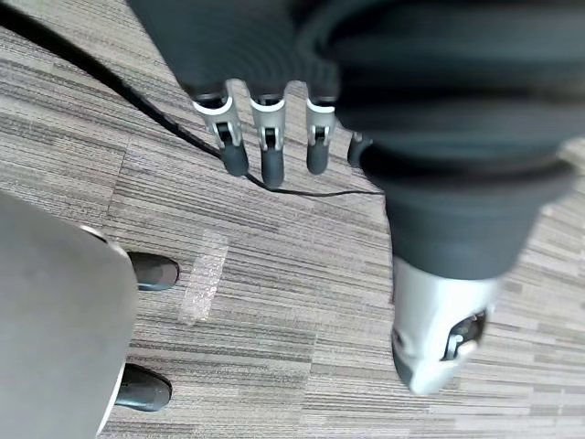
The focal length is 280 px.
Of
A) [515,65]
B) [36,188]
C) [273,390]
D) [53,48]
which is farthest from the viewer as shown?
[273,390]

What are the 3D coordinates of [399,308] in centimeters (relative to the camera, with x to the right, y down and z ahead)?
(4.0, 3.3, 11.1)

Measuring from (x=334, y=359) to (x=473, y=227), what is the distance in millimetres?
686

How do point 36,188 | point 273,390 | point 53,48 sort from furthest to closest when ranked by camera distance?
point 273,390
point 36,188
point 53,48

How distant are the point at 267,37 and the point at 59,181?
0.61 meters

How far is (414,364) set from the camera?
125 mm

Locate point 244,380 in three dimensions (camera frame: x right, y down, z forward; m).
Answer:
(-0.119, 0.330, 0.595)

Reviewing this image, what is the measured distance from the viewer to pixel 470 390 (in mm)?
805

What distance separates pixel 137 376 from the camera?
0.52 m

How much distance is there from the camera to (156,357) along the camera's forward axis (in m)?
0.54

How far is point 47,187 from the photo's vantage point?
49.6cm

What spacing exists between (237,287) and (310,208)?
0.814 ft

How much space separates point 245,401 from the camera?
1.943 feet

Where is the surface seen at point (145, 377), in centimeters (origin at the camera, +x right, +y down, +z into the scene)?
(-29.3, 28.7, 52.7)

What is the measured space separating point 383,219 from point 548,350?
0.79 m

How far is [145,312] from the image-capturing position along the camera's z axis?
0.54m

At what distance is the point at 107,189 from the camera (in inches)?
20.78

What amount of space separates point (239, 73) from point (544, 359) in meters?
1.28

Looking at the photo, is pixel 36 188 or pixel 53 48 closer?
pixel 53 48

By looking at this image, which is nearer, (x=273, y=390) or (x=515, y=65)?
(x=515, y=65)

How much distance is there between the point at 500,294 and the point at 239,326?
807 mm

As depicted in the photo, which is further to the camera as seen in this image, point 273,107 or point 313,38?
point 273,107

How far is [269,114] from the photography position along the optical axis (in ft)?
0.47
